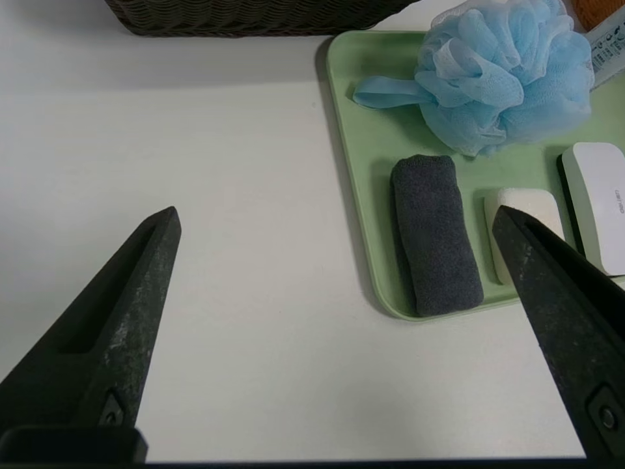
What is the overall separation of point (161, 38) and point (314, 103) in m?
0.142

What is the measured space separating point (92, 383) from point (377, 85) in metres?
0.344

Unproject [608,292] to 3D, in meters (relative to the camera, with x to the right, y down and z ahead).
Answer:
(0.061, 0.012, 0.088)

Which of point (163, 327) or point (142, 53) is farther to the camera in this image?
point (142, 53)

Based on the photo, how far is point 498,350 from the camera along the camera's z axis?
0.363 metres

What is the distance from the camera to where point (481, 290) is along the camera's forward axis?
0.323m

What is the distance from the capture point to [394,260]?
1.164ft

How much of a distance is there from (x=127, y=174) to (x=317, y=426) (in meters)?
0.239

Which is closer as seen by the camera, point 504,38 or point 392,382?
point 504,38

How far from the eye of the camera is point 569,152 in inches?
16.05

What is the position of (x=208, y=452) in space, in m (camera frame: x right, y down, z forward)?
(-0.072, 0.151, 0.288)

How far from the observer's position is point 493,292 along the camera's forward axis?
372 mm

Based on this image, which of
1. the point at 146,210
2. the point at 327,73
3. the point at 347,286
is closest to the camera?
the point at 146,210

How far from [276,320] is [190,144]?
156mm

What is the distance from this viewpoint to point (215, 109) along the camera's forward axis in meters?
0.349

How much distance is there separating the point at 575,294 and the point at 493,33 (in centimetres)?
27.4

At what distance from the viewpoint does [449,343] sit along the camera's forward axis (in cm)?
35.3

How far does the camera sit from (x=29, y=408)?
2.45 inches

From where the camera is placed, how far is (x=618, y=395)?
0.244 ft

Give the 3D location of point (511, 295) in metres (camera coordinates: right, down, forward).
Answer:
(0.175, 0.053, 0.373)

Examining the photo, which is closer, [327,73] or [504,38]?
[504,38]

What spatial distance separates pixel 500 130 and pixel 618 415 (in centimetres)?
29.9

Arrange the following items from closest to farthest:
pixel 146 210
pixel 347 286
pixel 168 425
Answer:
pixel 168 425
pixel 146 210
pixel 347 286
